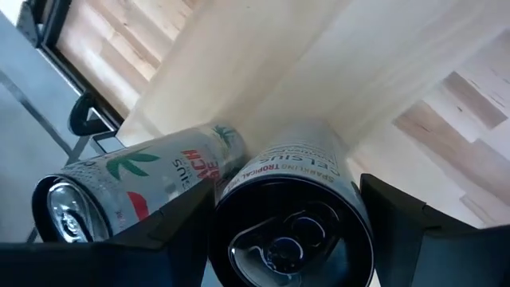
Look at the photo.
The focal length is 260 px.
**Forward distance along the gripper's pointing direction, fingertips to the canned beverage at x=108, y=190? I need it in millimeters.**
7 millimeters

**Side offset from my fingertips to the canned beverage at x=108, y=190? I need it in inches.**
3.1 inches left

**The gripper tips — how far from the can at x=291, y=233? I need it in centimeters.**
3.3 centimeters

